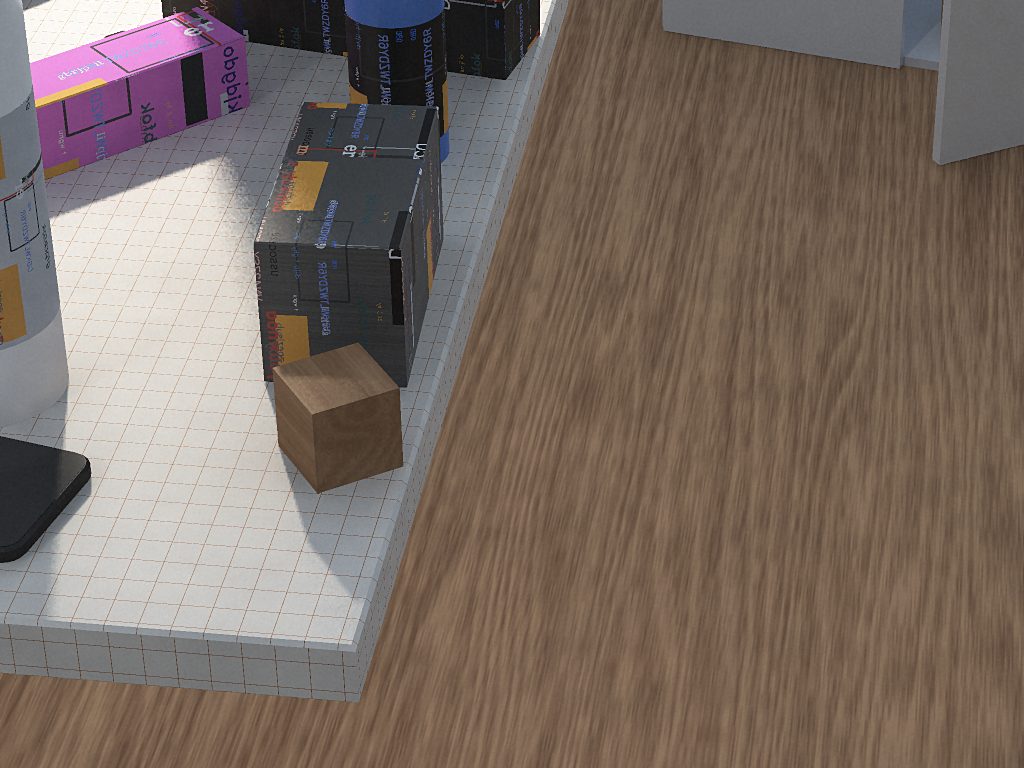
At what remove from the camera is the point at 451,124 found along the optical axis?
150.3 cm

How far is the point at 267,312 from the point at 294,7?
331 millimetres

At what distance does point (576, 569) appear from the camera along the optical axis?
2.413 m

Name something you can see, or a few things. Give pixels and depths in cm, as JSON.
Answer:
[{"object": "cube", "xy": [338, 417], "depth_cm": 121.5}]

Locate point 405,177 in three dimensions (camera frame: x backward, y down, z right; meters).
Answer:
(-1.308, -0.094, -0.048)

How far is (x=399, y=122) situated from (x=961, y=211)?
1.624 m

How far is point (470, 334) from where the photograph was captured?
272.0 cm

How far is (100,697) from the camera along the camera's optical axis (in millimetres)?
2285

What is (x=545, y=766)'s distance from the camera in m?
2.206

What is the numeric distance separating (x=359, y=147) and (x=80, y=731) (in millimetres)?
1031

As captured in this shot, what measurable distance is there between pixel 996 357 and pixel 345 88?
1260mm

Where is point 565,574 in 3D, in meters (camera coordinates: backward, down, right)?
(-2.407, 0.160, 0.045)

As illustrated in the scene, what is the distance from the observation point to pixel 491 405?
2.620 meters

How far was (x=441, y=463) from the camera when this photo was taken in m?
2.545

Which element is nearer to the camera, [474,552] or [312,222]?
[312,222]

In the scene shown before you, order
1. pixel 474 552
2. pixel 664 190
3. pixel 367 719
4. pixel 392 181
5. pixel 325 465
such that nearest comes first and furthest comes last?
pixel 325 465 → pixel 392 181 → pixel 367 719 → pixel 474 552 → pixel 664 190

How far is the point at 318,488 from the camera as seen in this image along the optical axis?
122.9cm

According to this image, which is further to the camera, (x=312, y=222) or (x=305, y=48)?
(x=305, y=48)
